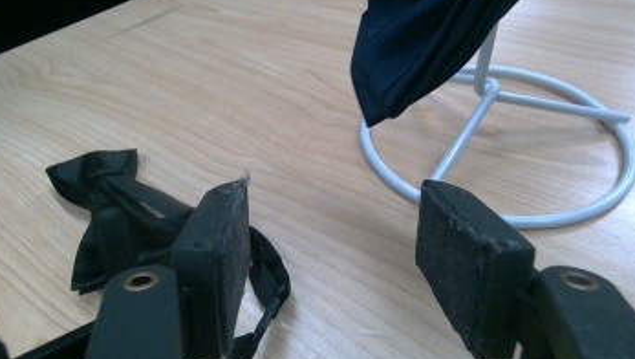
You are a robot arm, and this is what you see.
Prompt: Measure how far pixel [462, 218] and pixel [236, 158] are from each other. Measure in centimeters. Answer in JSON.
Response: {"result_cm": 16}

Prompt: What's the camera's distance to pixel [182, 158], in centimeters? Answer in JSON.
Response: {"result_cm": 23}

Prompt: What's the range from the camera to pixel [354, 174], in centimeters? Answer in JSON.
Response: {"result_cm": 21}

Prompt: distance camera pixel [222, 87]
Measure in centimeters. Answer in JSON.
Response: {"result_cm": 28}

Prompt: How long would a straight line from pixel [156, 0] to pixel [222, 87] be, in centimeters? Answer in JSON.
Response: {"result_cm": 23}

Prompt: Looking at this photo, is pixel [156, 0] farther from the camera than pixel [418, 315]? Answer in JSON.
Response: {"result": true}

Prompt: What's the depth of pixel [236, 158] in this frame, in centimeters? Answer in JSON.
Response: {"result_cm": 22}

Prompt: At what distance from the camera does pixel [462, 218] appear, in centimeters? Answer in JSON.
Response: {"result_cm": 8}

